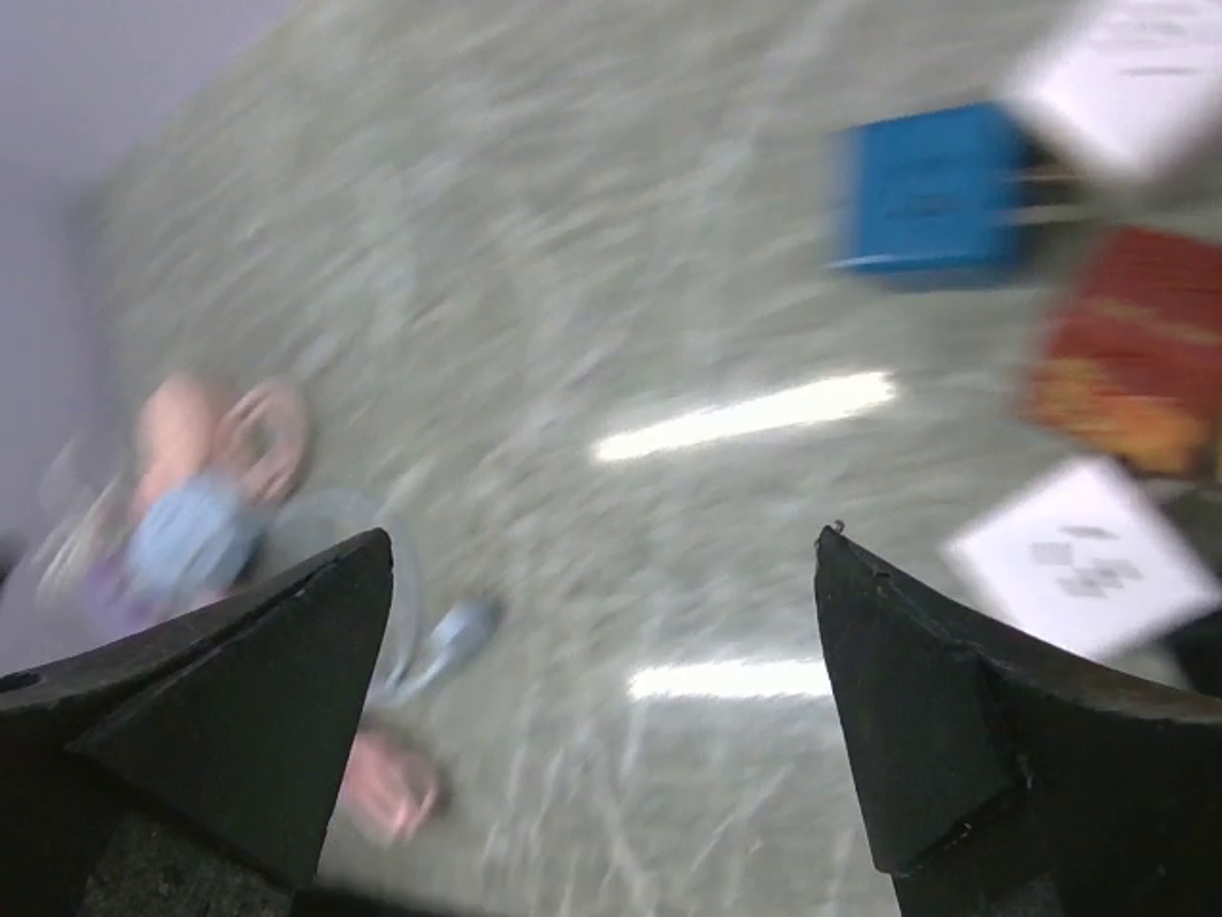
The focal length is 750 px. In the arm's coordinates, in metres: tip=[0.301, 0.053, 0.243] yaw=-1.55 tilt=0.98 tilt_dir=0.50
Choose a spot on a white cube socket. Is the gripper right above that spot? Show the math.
White cube socket: at (1121, 90)
Spot straight below the gripper: (913, 476)
Error right in the picture ≈ 0.080 m
Error up in the picture ≈ 0.136 m
Picture right, in the arm's axes = (cos(yaw), sin(yaw)) = (cos(-1.55), sin(-1.55)) = (0.021, -1.000)
Picture up, in the arm's axes = (-sin(yaw), cos(yaw)) = (1.000, 0.021)
Move = error right · picture right + error up · picture up = 0.080 · (0.021, -1.000) + 0.136 · (1.000, 0.021) = (0.138, -0.077) m
Target = tip + move = (0.301, 0.053) + (0.138, -0.077) = (0.439, -0.024) m
Length of the move = √(0.138² + (-0.077)²) = 0.158 m
Lined up (within 0.02 m)? 0.158 ≥ 0.02, so no
